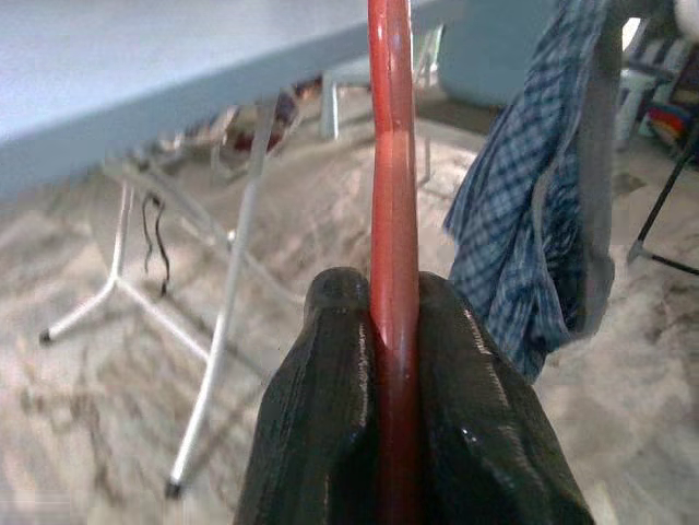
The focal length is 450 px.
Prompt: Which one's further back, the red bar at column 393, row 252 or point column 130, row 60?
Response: point column 130, row 60

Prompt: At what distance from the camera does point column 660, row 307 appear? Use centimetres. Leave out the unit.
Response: 117.1

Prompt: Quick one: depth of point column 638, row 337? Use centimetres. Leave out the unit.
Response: 109.0

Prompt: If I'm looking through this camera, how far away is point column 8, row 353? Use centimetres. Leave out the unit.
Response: 102.3

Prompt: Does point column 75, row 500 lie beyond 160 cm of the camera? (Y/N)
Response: N

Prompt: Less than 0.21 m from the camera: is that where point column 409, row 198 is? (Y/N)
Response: Y

